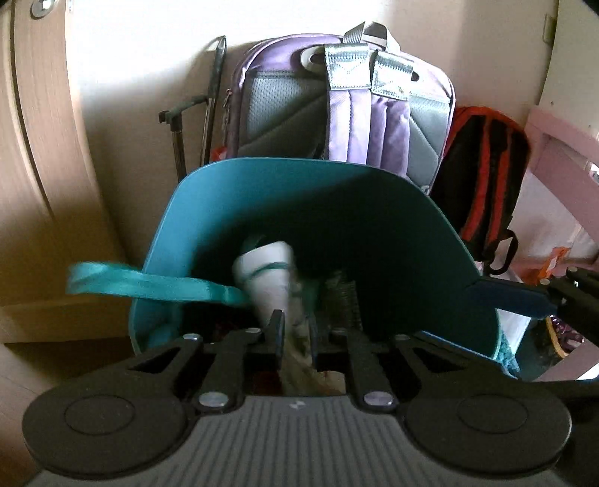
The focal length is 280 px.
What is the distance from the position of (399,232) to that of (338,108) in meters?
0.140

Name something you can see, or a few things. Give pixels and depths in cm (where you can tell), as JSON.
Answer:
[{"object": "blurred white cup", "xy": [266, 273]}, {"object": "pale crumpled wrapper", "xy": [296, 349]}, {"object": "teal bin", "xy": [375, 210], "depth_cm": 28.7}]

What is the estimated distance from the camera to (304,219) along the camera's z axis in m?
0.301

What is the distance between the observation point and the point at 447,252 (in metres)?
0.204

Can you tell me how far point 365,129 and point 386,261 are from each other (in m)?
0.146

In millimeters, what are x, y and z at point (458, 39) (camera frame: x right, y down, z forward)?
(305, -391, 365)

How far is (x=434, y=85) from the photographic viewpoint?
27.8cm

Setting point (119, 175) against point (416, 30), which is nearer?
point (416, 30)

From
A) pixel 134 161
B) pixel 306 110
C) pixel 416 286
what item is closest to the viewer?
pixel 416 286

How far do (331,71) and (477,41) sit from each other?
1.326ft

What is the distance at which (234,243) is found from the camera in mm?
299

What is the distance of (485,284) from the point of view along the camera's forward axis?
151 millimetres

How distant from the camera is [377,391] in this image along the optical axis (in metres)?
0.060

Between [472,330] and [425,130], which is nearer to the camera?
[472,330]

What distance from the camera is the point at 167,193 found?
1.841 ft

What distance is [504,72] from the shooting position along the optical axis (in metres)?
0.392

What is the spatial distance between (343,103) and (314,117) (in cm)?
3.8

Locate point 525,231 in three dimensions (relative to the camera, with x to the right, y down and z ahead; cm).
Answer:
(75.4, -4.4, 71.5)
